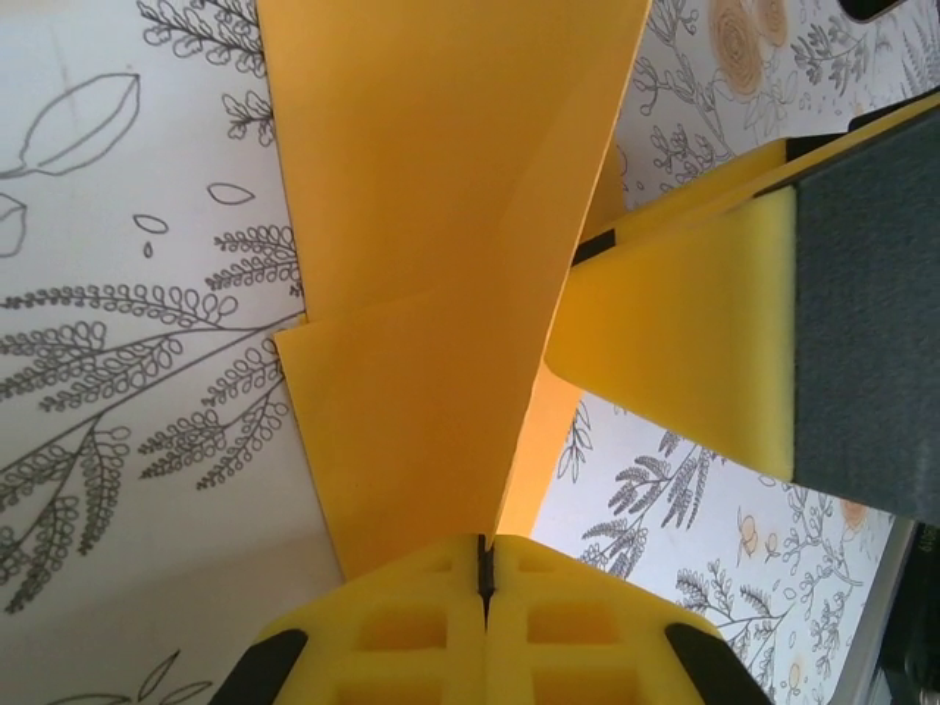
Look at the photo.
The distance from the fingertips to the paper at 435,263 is 4.9 centimetres.
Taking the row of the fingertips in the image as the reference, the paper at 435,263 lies above it.
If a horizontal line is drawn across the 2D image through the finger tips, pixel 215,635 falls below it.
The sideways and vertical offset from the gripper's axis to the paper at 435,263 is 0.8 centimetres to the left and 4.5 centimetres up.
